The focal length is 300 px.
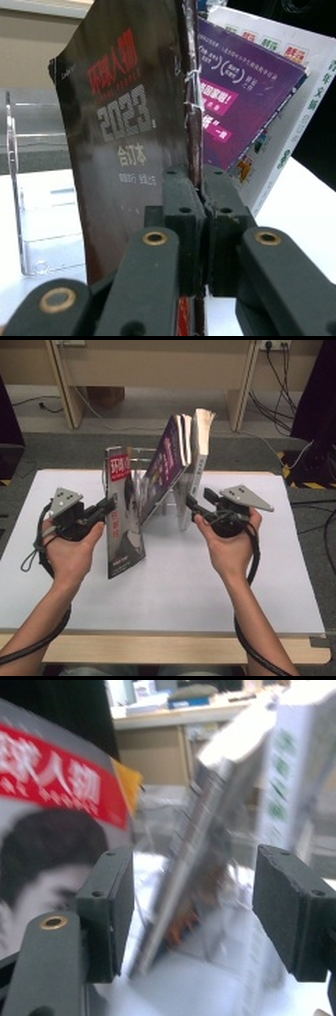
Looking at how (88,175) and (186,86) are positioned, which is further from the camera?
(88,175)

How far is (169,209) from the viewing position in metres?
0.08

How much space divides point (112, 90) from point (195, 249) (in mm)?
128

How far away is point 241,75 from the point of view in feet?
0.87

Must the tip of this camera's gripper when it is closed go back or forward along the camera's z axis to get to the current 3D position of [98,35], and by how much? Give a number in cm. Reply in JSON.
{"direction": "forward", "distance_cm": 6.6}

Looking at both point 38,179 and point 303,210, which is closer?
point 38,179

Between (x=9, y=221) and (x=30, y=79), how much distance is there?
1.26 meters

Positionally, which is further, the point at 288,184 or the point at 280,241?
the point at 288,184

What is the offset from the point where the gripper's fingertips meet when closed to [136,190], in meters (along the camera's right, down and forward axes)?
(-0.028, 0.006, 0.067)

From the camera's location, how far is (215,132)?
272mm

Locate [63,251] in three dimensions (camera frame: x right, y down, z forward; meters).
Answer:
(-0.120, 0.096, 0.348)

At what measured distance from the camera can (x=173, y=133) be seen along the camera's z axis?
0.12m

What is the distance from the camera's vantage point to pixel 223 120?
0.883 ft

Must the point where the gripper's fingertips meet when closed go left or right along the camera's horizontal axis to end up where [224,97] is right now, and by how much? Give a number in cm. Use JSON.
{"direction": "right", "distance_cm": 4.2}

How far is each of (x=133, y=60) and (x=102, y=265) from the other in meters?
0.17

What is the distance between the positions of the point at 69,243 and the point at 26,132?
156.9cm

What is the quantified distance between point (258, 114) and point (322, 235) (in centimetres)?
30.8

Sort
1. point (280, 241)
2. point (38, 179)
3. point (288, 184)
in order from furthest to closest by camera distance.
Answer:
point (288, 184) > point (38, 179) > point (280, 241)

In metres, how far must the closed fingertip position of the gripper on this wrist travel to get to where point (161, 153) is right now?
0.04

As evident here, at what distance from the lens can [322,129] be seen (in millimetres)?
1205

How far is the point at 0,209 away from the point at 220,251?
377mm

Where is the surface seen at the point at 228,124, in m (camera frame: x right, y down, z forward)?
(0.053, -0.038, 0.264)

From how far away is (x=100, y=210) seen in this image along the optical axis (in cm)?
23.1

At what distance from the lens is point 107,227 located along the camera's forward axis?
226mm

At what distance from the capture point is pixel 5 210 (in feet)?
1.25

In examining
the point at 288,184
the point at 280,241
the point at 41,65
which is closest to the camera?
the point at 280,241

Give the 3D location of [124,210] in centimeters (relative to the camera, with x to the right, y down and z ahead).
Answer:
(-2.9, 2.8, 19.8)
